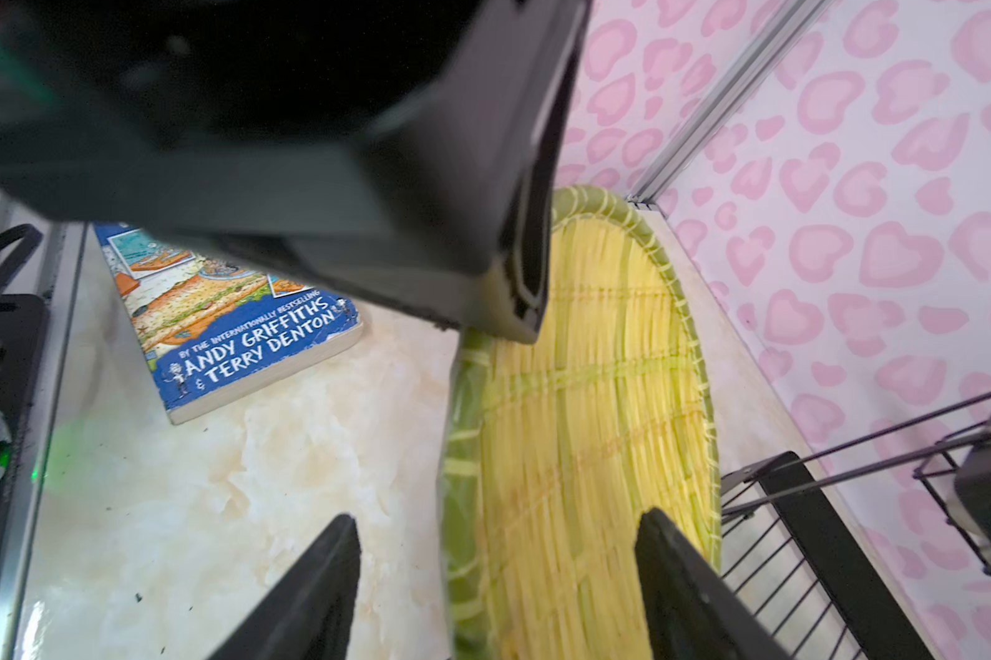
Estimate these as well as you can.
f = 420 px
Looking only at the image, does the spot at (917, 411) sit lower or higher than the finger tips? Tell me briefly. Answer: The spot at (917, 411) is higher in the image.
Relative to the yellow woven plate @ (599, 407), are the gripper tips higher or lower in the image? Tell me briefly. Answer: In the image, the gripper tips appear lower than the yellow woven plate @ (599, 407).
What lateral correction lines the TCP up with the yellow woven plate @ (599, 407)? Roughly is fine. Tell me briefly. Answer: 4 cm to the right, roughly.
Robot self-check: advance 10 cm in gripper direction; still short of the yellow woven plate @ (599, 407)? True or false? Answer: False.
